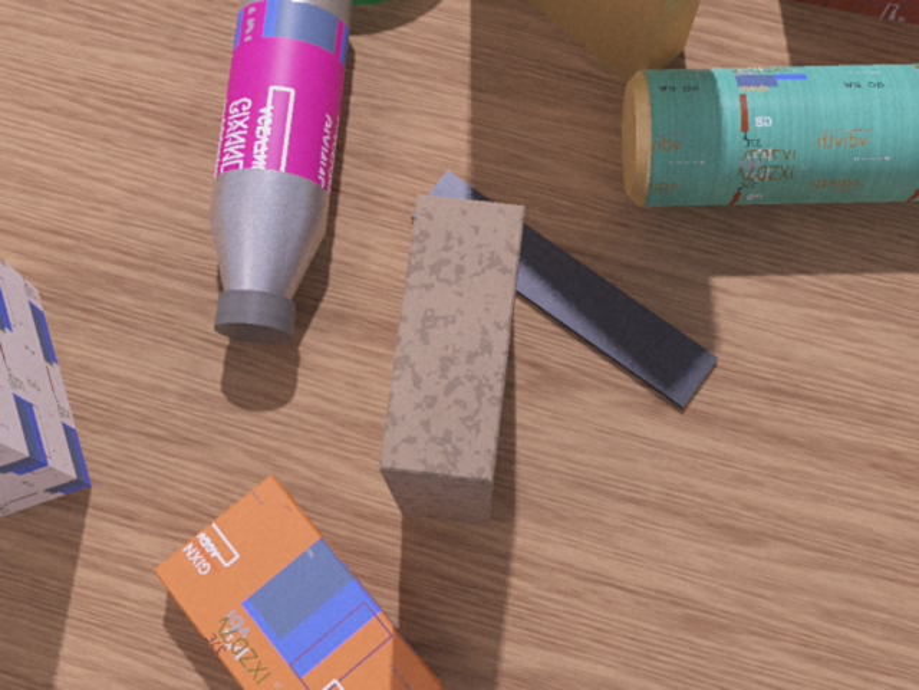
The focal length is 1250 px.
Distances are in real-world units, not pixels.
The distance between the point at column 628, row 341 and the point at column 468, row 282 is 13 centimetres.
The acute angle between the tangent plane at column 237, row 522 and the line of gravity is 90 deg.
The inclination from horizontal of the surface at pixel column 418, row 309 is 0 deg.
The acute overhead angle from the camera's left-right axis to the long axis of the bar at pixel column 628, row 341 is 37 deg.
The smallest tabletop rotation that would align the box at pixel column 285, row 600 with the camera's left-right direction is 50 deg.
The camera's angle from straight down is 14 deg.
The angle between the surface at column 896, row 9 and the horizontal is 90 deg.
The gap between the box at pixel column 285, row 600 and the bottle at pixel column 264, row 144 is 5 centimetres.
